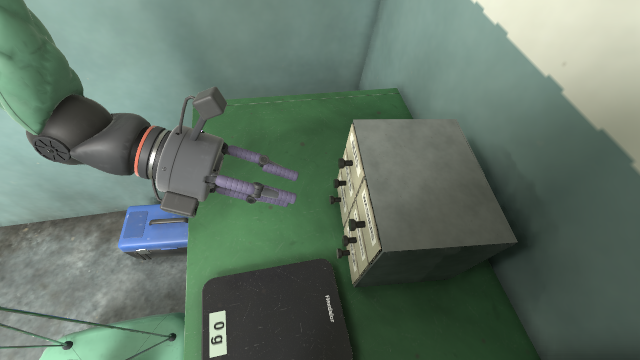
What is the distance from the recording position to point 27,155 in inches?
41.73

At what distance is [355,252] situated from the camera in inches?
18.80

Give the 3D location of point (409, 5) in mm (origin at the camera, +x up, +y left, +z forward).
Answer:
(437, -224, 712)

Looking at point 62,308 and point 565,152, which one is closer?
point 565,152

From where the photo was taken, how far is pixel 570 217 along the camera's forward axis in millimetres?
396

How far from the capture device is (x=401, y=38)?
76.8 centimetres

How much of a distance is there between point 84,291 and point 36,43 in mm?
1428

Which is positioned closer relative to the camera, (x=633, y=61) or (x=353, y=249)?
(x=633, y=61)

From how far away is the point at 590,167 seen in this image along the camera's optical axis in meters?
0.36

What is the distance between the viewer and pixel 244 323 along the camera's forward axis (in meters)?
0.44

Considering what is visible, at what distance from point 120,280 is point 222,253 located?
1.12m

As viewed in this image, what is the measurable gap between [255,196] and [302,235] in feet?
0.77

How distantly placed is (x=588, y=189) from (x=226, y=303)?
1.767 ft

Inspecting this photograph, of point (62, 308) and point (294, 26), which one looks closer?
point (294, 26)

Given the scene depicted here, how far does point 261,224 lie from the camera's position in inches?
21.79

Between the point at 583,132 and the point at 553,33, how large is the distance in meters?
0.14

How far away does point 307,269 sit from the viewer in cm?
49.6

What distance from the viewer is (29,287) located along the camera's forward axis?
1.25 metres

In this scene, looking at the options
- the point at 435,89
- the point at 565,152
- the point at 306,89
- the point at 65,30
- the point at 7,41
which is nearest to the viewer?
the point at 7,41

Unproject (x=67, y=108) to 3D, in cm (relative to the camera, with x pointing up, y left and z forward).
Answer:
(7.2, 25.4, 28.6)

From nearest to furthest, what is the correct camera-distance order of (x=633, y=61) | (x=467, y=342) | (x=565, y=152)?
1. (x=633, y=61)
2. (x=565, y=152)
3. (x=467, y=342)

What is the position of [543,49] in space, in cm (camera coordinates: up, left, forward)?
(18.5, -31.7, 40.3)

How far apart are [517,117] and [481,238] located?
224mm
